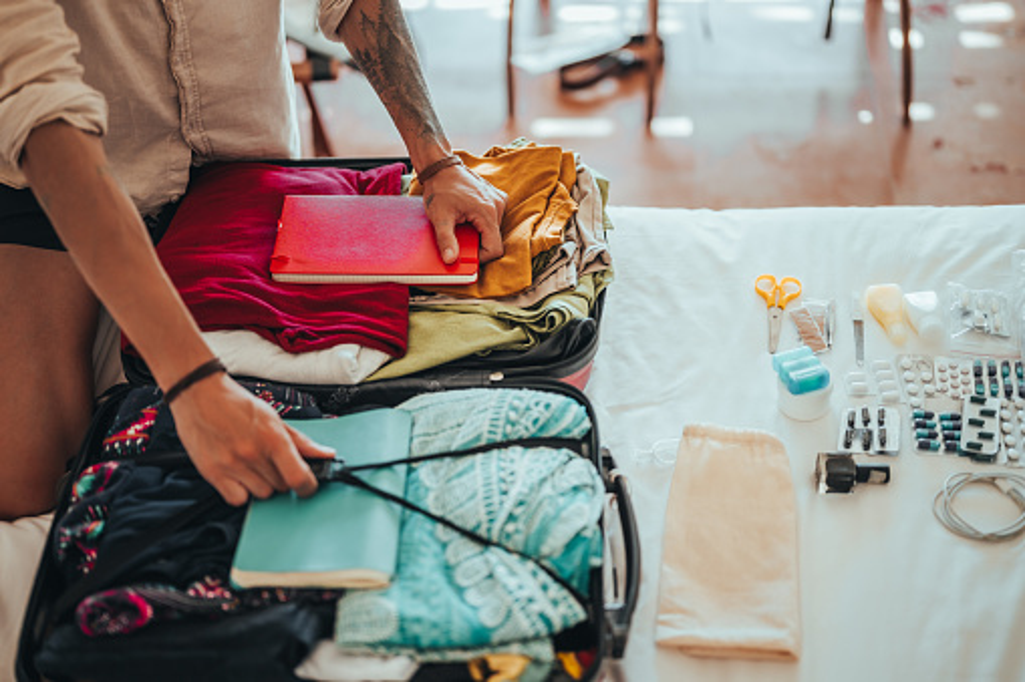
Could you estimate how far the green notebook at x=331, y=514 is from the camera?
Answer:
Approximately 1.41m.
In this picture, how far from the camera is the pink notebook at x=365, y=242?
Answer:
Approximately 1.70m.
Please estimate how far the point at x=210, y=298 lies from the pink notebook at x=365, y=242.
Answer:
Approximately 0.19m.
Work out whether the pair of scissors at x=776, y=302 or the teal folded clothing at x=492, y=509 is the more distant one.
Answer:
The pair of scissors.
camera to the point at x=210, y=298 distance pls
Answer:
Approximately 1.62m.
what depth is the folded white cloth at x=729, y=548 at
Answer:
Approximately 1.54m.
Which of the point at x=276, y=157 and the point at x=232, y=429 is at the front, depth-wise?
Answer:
The point at x=232, y=429.
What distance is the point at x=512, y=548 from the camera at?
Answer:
Approximately 1.39m.
